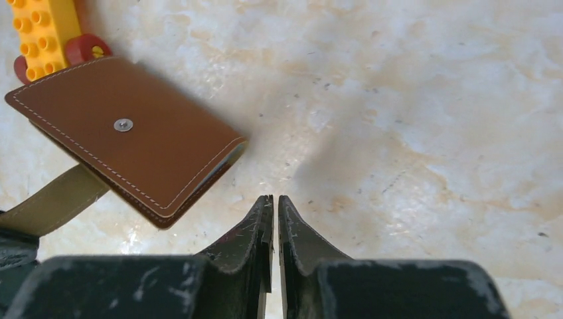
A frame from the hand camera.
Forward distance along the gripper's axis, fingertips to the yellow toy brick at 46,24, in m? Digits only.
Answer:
0.105
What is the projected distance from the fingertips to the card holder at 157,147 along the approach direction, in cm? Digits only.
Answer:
2.2
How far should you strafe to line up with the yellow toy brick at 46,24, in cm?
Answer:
14.7 left
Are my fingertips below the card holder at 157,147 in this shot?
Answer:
yes
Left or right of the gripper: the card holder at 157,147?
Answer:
left
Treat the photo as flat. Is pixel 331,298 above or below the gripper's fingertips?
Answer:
below
